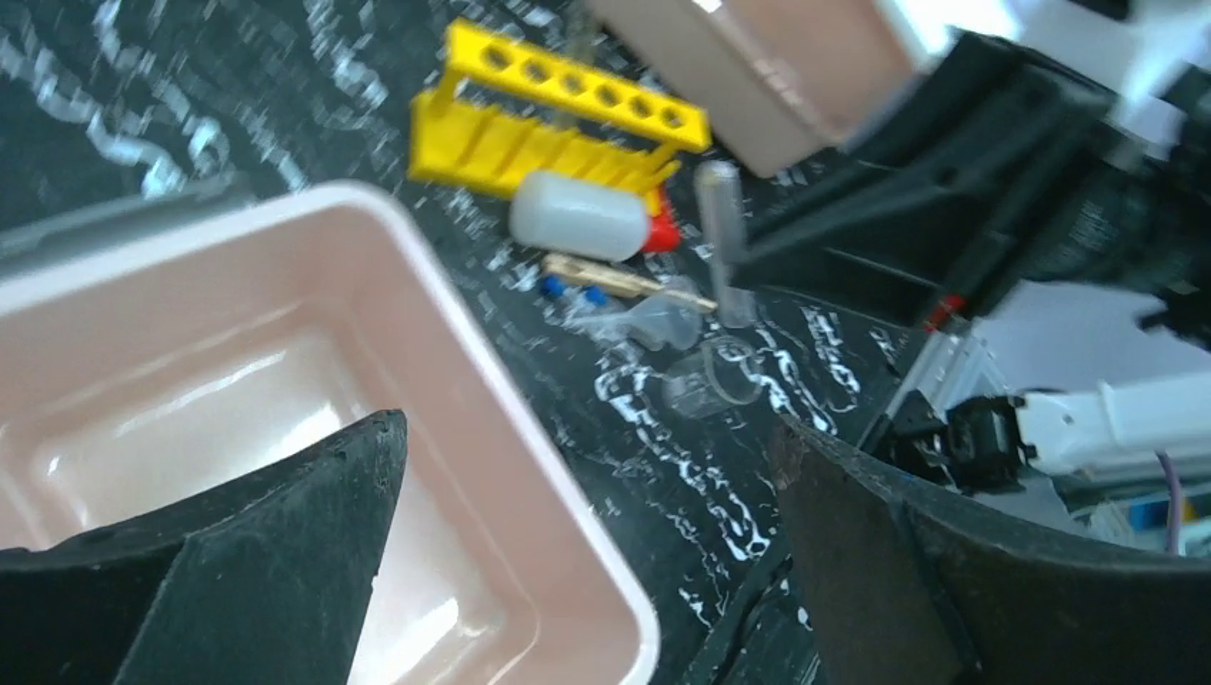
Q: Is the white bottle narrow enough to fit between gripper fingers that open to 10 cm? Answer yes or no.
A: Yes.
Q: Could you work out how the yellow tube rack seen at column 481, row 146 must move to reach the white bottle seen at column 573, row 217, in terms of the camera's left/right, up/down and forward/back?
A: Right by 7.7 cm, then down by 6.4 cm, then back by 2.0 cm.
